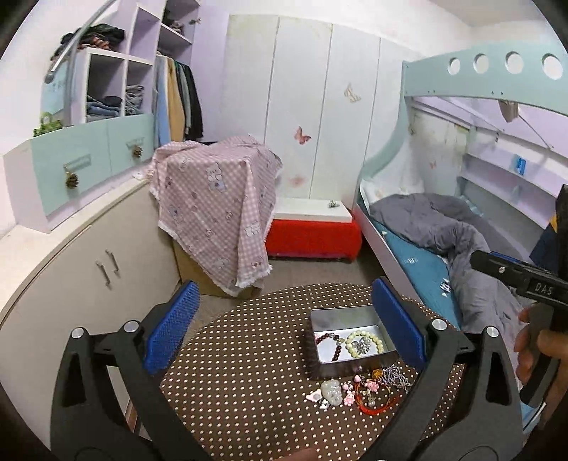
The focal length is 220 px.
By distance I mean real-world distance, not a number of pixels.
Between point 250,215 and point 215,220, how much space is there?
179mm

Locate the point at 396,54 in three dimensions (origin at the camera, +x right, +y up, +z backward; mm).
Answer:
(894, 1328, -1222)

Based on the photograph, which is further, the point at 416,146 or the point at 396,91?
the point at 416,146

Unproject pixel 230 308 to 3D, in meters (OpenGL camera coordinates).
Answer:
(-0.319, -0.521, -1.178)

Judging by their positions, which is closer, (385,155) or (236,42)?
(236,42)

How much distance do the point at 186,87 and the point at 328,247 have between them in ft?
4.767

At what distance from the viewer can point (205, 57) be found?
45.57 inches

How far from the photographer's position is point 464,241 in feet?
2.803

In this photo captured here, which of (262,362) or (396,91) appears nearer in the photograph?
(262,362)

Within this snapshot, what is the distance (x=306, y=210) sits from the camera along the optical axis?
1.563 meters

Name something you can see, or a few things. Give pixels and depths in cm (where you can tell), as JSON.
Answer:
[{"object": "cabinet", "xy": [88, 269]}, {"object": "round dotted table", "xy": [240, 372], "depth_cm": 26.0}, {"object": "jade pendant", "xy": [331, 389], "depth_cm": 23.6}, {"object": "red cord bracelet", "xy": [377, 403]}, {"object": "dark red bead bracelet", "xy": [334, 349]}, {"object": "grey metal tin", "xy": [320, 316], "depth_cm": 31.4}]

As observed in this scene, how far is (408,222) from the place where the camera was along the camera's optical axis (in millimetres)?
1244

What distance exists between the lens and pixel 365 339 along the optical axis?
319 mm

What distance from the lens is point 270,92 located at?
139.1cm

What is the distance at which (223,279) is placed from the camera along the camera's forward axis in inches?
43.74

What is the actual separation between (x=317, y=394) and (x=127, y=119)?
1104 mm

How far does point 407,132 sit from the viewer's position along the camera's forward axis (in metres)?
1.524

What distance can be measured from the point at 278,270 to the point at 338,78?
1.480m
